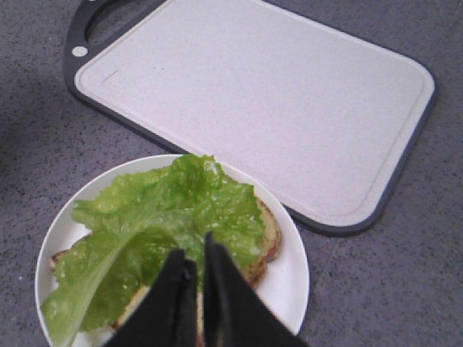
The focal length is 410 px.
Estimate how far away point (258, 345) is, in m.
0.069
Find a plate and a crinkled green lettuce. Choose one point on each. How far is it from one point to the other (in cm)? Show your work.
Plate: at (283, 290), depth ~ 28.6 cm
Crinkled green lettuce: at (158, 210), depth ~ 28.3 cm
Gap in the image plane ~ 10.2 cm
Depth gap = 28.6 - 28.3 = 0.3 cm
Distance = sqrt(gap in the image plane**2 + depth gap**2) = sqrt(10.2**2 + 0.3**2) = 10.2 cm
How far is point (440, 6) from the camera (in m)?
0.520
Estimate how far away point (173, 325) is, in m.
0.076
